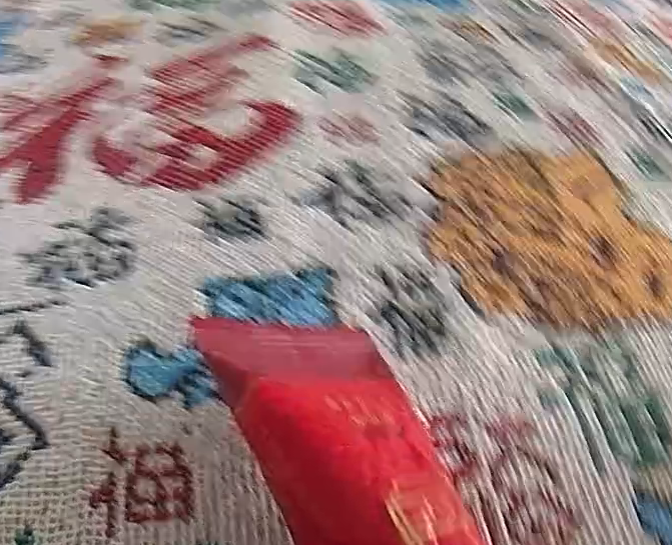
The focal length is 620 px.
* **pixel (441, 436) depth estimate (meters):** 0.132
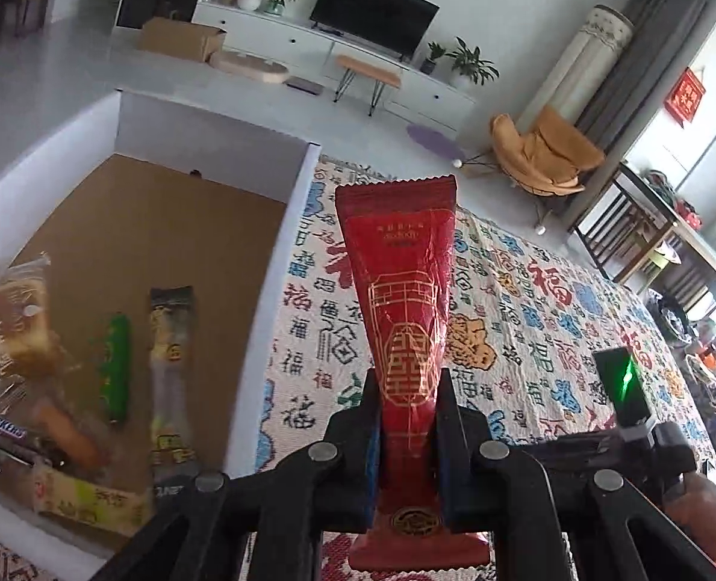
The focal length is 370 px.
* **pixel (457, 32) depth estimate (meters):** 2.274
